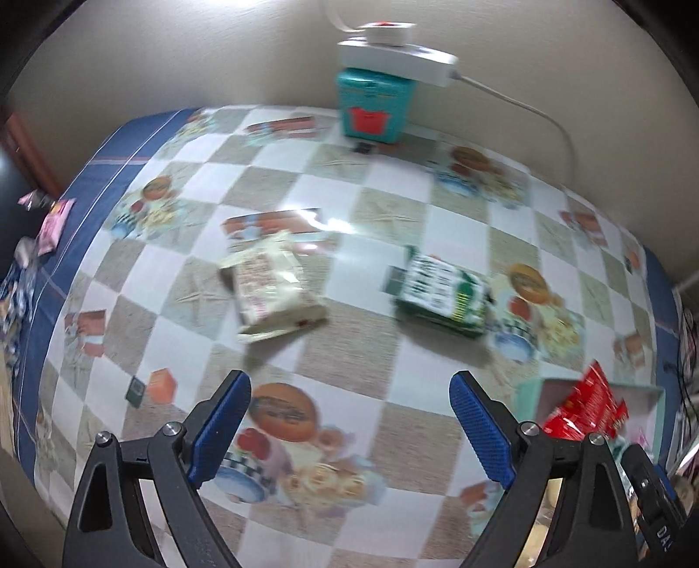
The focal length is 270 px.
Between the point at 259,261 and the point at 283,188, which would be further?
the point at 283,188

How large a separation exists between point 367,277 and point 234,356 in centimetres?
11.9

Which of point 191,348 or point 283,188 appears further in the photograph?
point 283,188

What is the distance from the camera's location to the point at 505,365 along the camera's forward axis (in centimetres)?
18.7

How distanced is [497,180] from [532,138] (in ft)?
0.321

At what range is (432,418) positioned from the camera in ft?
0.564

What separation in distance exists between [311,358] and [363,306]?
0.055 metres

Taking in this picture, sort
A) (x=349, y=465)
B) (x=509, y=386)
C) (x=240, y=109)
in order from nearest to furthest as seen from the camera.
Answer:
(x=349, y=465) < (x=509, y=386) < (x=240, y=109)

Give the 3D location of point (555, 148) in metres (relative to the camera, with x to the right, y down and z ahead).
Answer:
(0.286, -0.208, 0.241)

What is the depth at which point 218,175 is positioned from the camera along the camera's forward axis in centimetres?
25.4

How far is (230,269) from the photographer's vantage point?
0.636 ft

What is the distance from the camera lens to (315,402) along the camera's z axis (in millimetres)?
175

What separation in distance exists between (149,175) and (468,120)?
431 millimetres

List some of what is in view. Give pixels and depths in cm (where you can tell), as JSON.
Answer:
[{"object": "teal box", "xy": [375, 107], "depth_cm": 22.9}, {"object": "red packet", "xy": [586, 411]}, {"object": "white power strip", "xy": [395, 54]}, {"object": "cream snack packet", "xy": [273, 286], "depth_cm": 18.5}, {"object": "checkered tablecloth", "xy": [349, 349], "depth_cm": 19.0}, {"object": "green-rimmed tray", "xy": [529, 395], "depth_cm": 15.6}]

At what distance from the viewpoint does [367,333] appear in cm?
19.4

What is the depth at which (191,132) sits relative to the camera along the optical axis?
0.292 m

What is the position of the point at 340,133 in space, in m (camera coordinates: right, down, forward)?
(-0.010, -0.205, 0.285)

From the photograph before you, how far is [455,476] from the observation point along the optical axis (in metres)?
0.155
